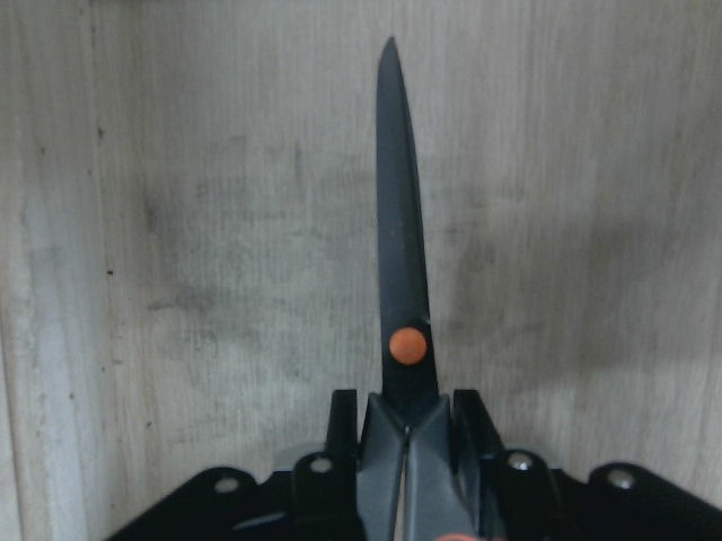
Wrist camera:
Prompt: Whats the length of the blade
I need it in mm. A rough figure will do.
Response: Approximately 106 millimeters.

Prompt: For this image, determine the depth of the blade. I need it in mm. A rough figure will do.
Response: Approximately 149 millimeters.

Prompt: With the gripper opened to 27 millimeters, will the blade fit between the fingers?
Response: Yes.

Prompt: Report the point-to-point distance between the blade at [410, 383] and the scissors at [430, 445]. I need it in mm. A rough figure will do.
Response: Approximately 17 millimeters.

